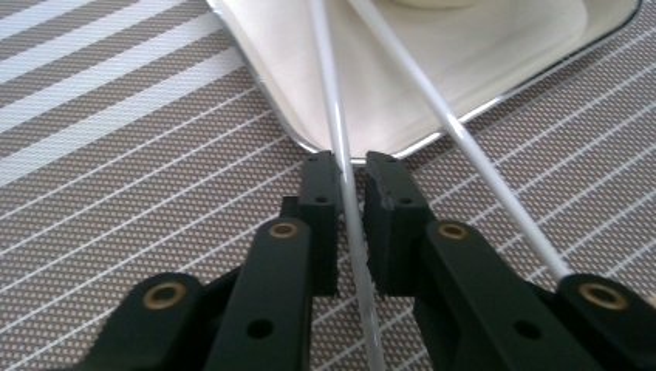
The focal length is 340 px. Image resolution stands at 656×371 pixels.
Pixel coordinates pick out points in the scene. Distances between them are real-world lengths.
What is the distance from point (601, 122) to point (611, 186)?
0.084 ft

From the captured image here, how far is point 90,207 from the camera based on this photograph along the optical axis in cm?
12.2

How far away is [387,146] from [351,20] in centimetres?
5.8

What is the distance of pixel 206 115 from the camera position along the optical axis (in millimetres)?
133

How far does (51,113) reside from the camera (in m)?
0.13

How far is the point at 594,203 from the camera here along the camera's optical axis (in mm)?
120

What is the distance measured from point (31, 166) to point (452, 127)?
0.15 metres

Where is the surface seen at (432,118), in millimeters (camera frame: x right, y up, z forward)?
(40, 26, 128)

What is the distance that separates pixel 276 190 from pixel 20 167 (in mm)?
99

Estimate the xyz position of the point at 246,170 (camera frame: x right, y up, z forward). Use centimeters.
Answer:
(-3.0, 0.6, 12.5)

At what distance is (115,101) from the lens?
0.444ft

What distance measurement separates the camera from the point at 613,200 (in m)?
0.12

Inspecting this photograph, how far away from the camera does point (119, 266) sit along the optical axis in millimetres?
116

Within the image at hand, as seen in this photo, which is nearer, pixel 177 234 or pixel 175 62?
pixel 177 234

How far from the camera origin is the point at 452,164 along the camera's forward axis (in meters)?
0.12

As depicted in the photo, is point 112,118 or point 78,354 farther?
point 112,118
